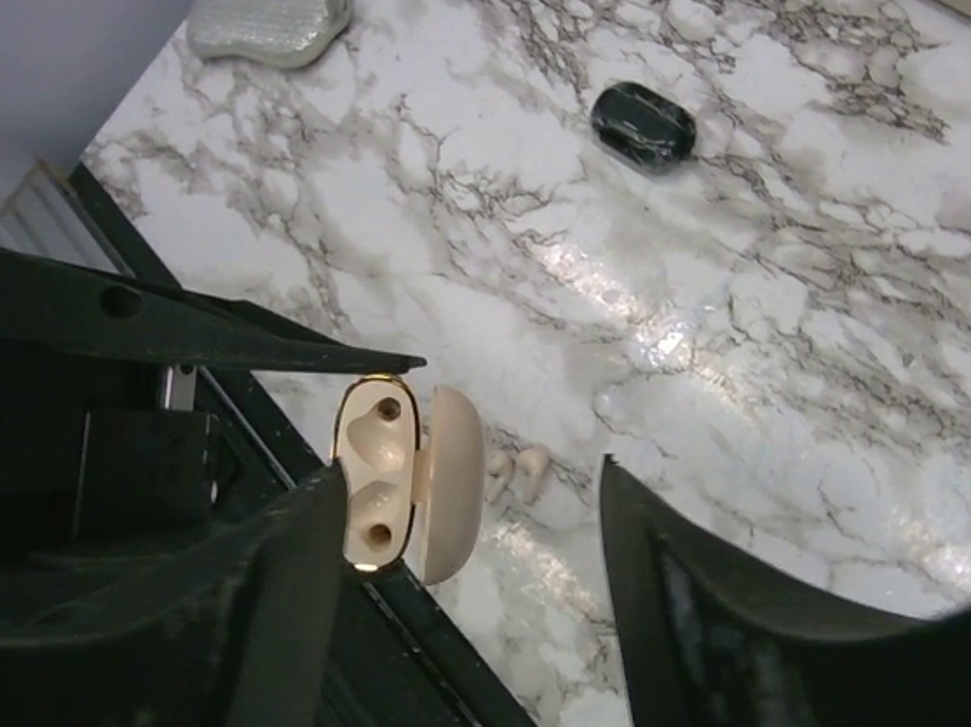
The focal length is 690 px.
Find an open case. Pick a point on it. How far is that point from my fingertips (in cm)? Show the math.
Where the fingertips would meet: at (471, 481), depth ≈ 14.9 cm
Open case: at (372, 475), depth ≈ 18.3 cm
Forward = object depth − fingertip depth = 18.3 − 14.9 = 3.4 cm
Right of the fingertips ≈ -2.8 cm
Down from the fingertips ≈ 0.3 cm
Straight-line distance = √(forward² + right² + down²) = √(3.4² + (-2.8)² + 0.3²) = 4.4 cm
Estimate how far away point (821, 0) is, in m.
0.391
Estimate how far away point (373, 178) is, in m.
0.484
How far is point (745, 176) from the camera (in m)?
0.389
